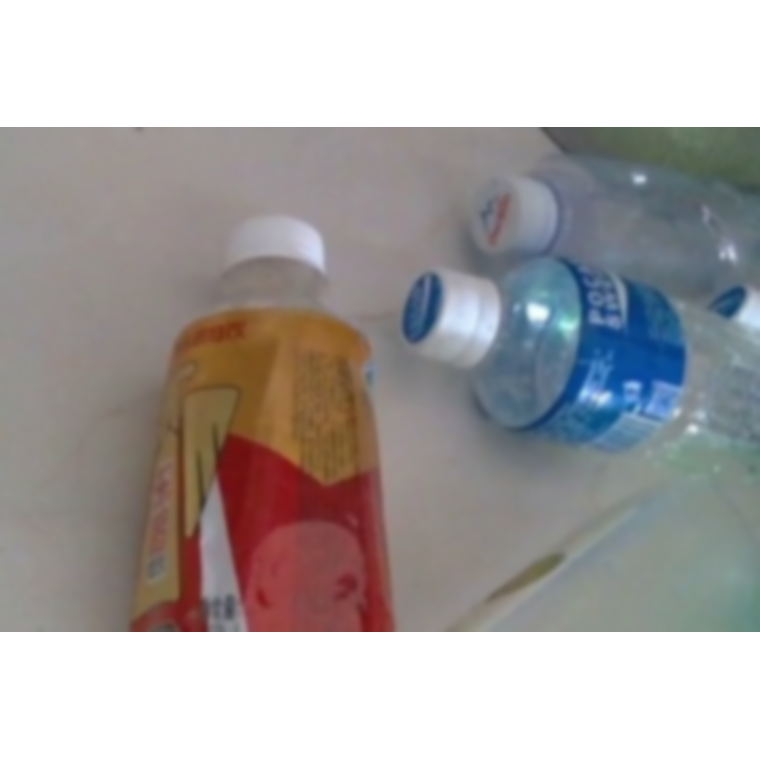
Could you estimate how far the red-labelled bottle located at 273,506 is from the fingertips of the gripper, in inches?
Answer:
4.1
